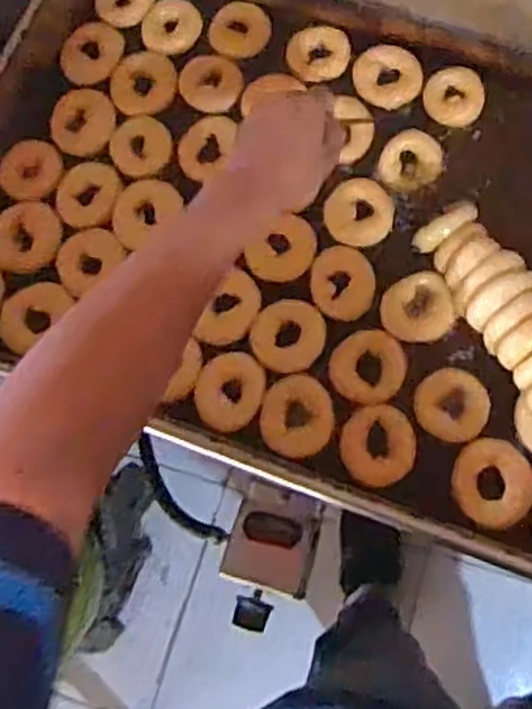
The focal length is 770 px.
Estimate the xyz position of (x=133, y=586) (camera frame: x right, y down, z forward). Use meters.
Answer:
(-0.222, 0.394, 1.617)

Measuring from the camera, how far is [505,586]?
1489mm

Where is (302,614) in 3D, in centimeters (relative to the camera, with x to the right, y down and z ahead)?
(8.4, 45.0, 158.6)

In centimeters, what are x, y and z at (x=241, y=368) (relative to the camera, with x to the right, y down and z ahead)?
(-2.0, 0.7, 81.0)

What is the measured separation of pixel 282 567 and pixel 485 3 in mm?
652

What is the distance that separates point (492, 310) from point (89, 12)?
578 mm

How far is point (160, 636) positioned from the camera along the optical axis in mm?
1628

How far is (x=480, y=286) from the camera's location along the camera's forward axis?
0.739 meters

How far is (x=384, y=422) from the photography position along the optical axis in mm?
786

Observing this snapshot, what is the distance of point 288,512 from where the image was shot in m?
0.940

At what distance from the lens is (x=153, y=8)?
0.868 meters

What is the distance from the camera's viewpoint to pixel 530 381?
2.320ft

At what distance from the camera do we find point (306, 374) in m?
0.795

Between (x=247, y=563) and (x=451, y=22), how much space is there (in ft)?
2.074

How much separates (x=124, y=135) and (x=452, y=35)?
38.1 centimetres

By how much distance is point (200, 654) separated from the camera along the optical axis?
162.4 cm

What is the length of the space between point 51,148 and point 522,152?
52.7cm
